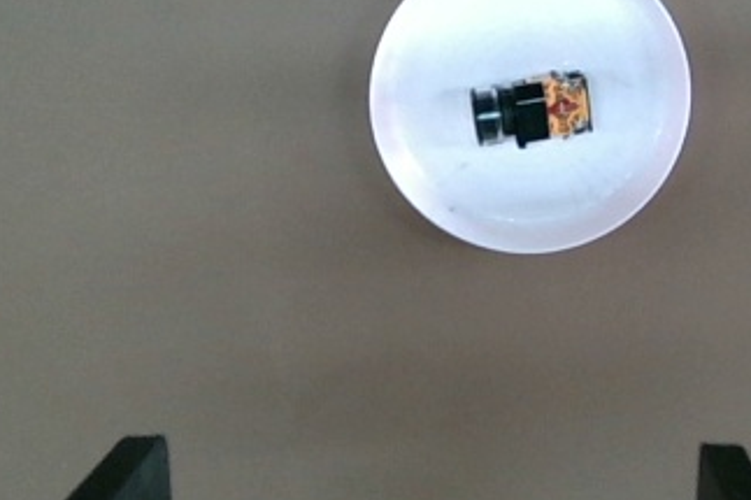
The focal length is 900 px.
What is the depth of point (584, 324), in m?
0.57
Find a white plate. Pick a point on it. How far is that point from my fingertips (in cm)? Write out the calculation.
Where the fingertips would meet: pixel (441, 466), depth ≈ 16.4 cm
White plate: pixel (519, 8), depth ≈ 52.0 cm
Ahead = object depth - fingertip depth = 52.0 - 16.4 = 35.6 cm
Right of the fingertips ≈ 2.2 cm
Down from the fingertips ≈ -13.5 cm
Distance = √(ahead² + right² + down²) = √(35.6² + 2.2² + (-13.5)²) = 38.1 cm
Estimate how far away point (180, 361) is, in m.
0.57
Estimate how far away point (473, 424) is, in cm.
58.1
